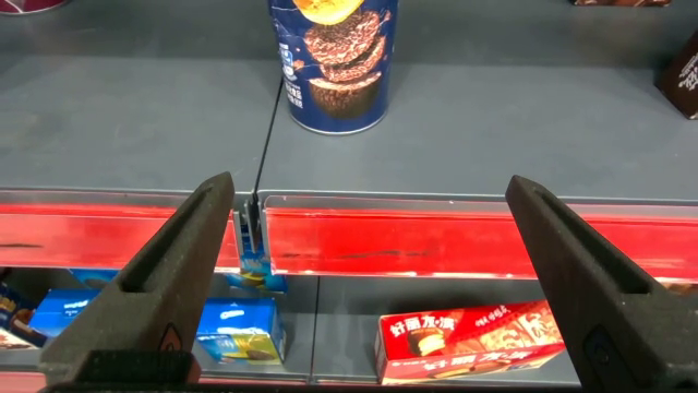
Operator: What's the z-distance of the surface at [353, 236] from the camera?
(A) 40 centimetres
(B) 10 centimetres
(C) 5 centimetres
(D) 20 centimetres
Robot: (D) 20 centimetres
Operator: How far into the scene is the surface at [349, 228], counting from the camera?
(A) 37 centimetres
(B) 20 centimetres
Robot: (B) 20 centimetres
